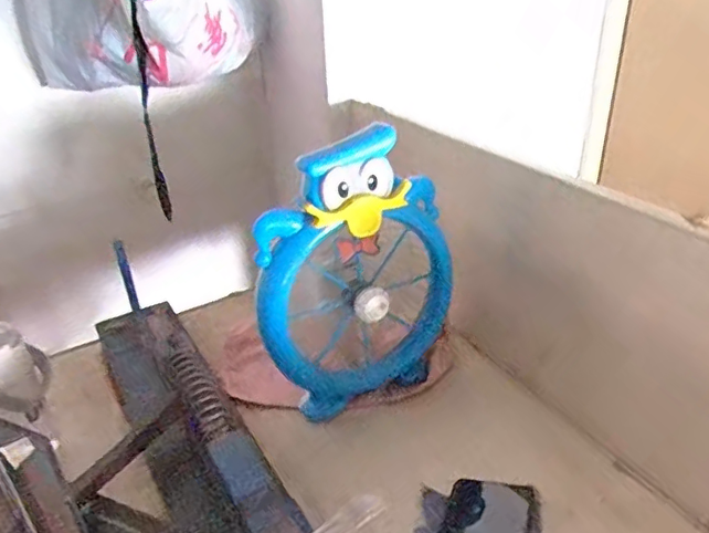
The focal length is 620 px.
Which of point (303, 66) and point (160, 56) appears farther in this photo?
point (303, 66)

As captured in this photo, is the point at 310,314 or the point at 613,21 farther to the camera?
the point at 613,21

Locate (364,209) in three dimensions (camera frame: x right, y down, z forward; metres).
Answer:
(0.011, -0.057, 0.628)

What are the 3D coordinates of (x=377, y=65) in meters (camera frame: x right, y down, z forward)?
(0.039, -0.345, 1.071)

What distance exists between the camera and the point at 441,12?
115.4 cm

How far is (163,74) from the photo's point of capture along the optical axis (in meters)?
0.89

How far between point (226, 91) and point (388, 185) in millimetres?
563

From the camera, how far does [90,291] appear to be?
58.83 inches

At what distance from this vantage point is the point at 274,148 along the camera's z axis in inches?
52.25

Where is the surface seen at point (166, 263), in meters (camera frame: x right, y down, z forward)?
(-0.438, -0.006, 1.447)

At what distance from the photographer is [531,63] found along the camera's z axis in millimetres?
1423

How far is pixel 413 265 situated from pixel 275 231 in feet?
0.64

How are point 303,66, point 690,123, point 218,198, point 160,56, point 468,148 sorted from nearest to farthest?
point 468,148, point 160,56, point 303,66, point 218,198, point 690,123

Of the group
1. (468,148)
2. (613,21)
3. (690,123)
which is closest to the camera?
(468,148)

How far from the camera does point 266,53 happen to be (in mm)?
1089

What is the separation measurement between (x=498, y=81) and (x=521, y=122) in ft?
0.47

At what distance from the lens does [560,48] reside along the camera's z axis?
1.45 m

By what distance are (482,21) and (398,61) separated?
0.27 meters

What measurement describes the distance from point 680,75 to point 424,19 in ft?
2.87

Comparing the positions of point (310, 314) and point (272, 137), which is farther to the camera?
point (272, 137)

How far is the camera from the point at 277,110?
125.0 cm

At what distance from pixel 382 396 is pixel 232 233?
799mm

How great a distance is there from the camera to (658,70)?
5.277 feet
